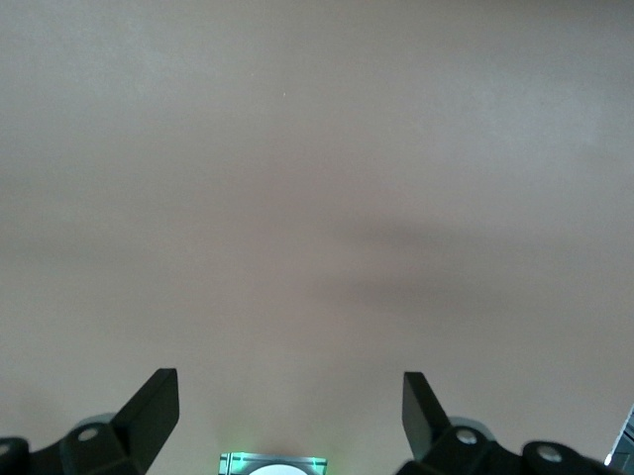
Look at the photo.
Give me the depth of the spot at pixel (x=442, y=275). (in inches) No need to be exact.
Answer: I'd say 25 in.
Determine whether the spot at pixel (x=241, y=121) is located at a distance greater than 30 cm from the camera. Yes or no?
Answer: yes
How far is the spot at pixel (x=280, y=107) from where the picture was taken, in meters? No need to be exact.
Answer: Around 0.53 m.
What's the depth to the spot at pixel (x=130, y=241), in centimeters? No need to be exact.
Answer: Its depth is about 57 cm.
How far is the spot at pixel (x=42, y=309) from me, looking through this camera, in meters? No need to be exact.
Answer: The camera is 0.58 m from the spot at pixel (x=42, y=309).
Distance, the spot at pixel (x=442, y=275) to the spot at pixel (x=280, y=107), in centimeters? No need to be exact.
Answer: Roughly 37 cm in a straight line.
